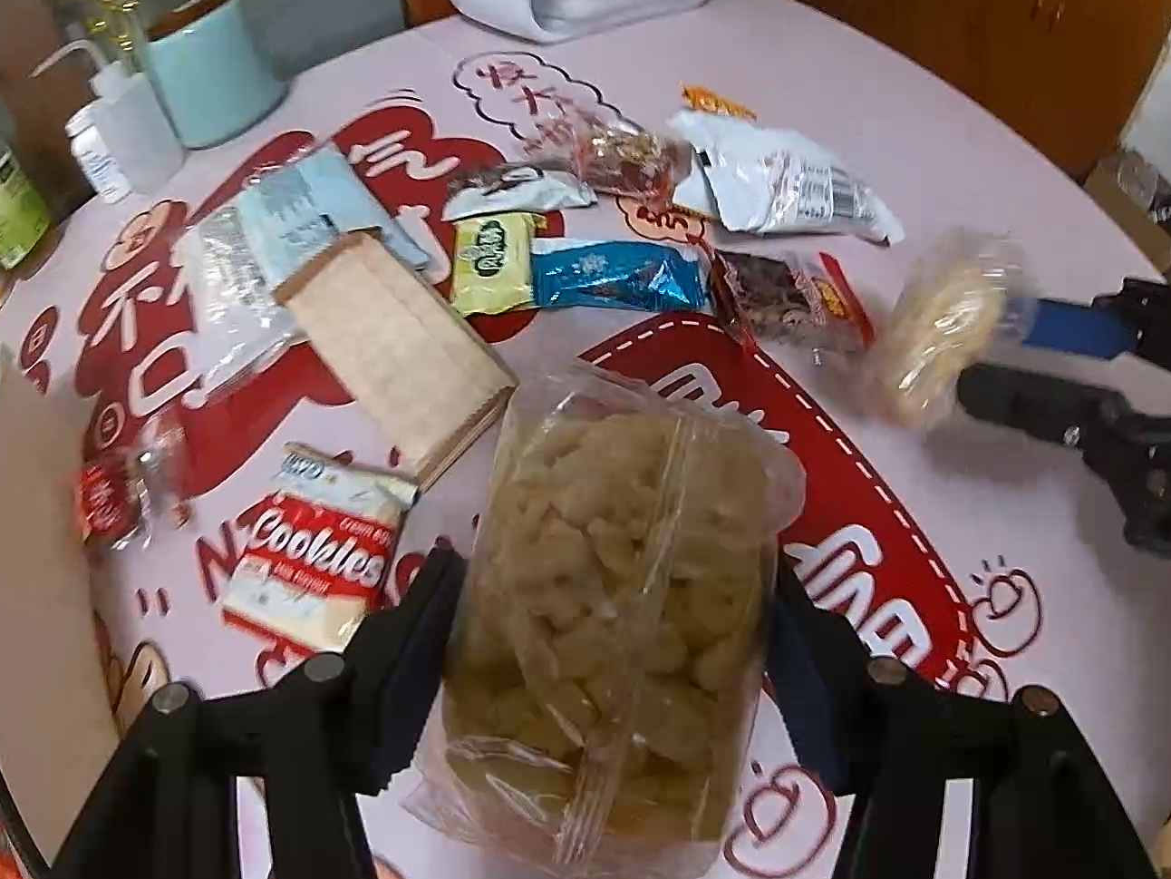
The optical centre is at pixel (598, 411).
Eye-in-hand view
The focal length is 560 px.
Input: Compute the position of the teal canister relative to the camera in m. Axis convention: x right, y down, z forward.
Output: (-0.322, -0.288, 0.304)
